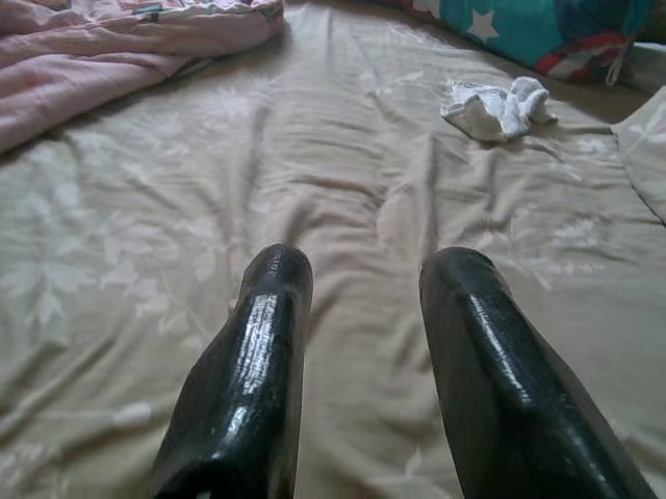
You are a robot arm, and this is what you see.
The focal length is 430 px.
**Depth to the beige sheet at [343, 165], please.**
About 19.7 inches.

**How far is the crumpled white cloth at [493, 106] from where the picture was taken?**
Depth: 23.9 inches.

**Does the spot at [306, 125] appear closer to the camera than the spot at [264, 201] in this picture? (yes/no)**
No

